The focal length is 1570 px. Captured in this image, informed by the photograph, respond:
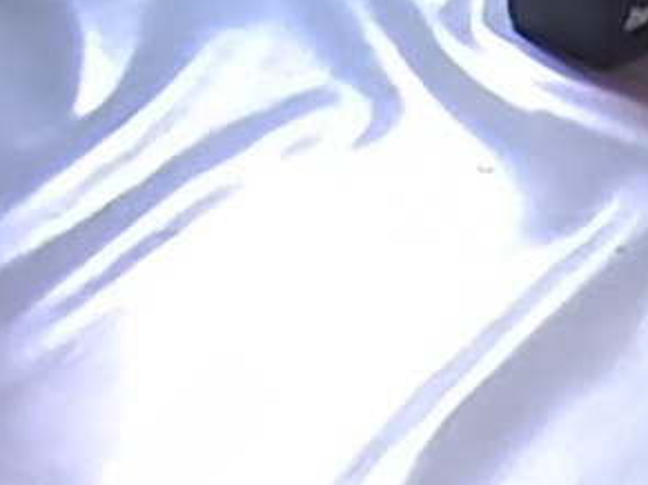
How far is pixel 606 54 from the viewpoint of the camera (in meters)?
0.759

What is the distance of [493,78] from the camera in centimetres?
77.1

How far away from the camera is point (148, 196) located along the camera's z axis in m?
0.717

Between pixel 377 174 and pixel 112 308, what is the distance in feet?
0.457

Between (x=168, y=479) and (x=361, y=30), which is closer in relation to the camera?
(x=168, y=479)

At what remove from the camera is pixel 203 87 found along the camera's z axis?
77.8 cm

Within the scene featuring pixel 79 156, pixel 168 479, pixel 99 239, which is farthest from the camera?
pixel 79 156

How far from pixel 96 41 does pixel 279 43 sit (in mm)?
107

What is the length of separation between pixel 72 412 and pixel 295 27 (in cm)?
28.0

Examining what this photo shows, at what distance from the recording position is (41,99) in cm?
82.3

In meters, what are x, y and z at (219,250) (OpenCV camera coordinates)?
(-0.045, 0.003, 0.685)

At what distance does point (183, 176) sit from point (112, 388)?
0.146 metres

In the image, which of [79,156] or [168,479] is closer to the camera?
[168,479]

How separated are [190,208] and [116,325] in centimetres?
8.7

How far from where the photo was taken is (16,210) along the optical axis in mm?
743

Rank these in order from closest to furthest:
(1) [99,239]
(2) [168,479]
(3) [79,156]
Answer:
(2) [168,479] < (1) [99,239] < (3) [79,156]

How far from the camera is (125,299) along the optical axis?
66.1cm

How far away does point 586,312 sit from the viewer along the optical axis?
2.029 ft

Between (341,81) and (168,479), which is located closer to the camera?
(168,479)

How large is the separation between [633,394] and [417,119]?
216 mm

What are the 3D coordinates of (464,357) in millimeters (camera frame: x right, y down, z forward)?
(53, 44, 599)

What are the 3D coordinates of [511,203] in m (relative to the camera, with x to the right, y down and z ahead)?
(0.084, -0.017, 0.700)

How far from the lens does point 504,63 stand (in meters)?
0.784
